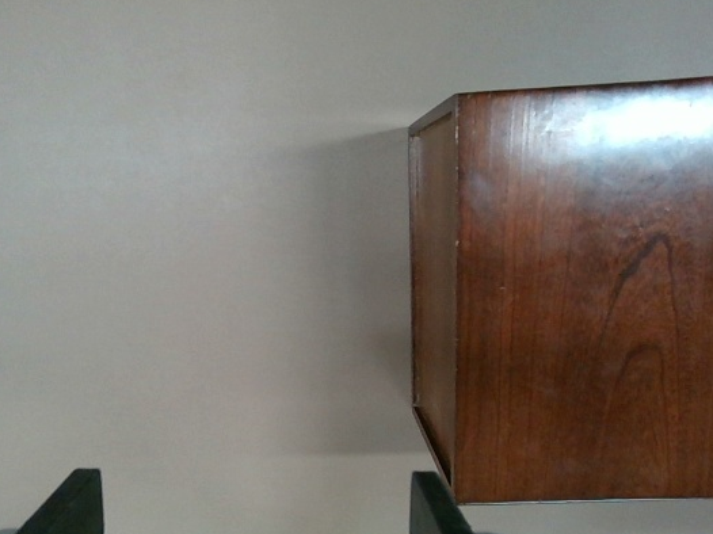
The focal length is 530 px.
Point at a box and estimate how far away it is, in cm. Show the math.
Position in the image: (583, 294)
Edges: (562, 89), (567, 499)
Size in the image = √((567 − 562)² + (499 − 89)²) = 410 px
Actual size ≈ 33.9 cm
Depth = focal length × actual size / size in the image = 530 × 33.9 / 410 = 43.8 cm
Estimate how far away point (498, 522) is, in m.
0.690
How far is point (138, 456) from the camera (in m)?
0.701
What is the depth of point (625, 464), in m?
0.444
